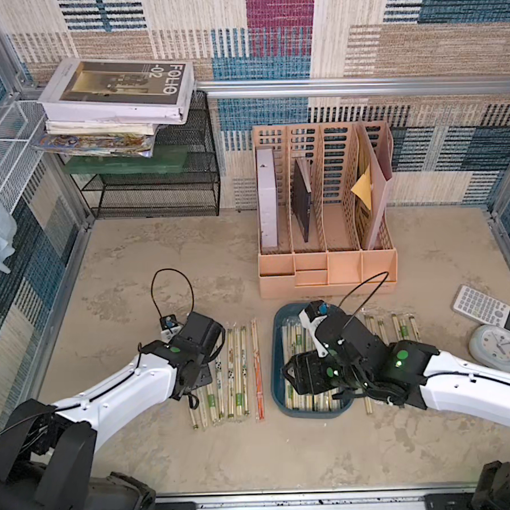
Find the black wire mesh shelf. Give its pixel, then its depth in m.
(195, 192), 1.221 m
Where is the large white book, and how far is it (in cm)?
(128, 91), 85.0 cm
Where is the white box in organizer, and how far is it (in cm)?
(266, 161), 104.8 cm
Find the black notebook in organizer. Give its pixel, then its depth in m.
(300, 188), 1.039 m
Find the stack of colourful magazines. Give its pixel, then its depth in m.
(95, 139), 0.842 m
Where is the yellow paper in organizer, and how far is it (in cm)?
(362, 188), 90.6 cm
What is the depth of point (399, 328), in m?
0.998
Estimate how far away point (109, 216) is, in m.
1.278
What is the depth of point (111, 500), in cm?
57.6
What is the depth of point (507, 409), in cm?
48.6
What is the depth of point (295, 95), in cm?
100.6
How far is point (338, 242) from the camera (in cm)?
114.9
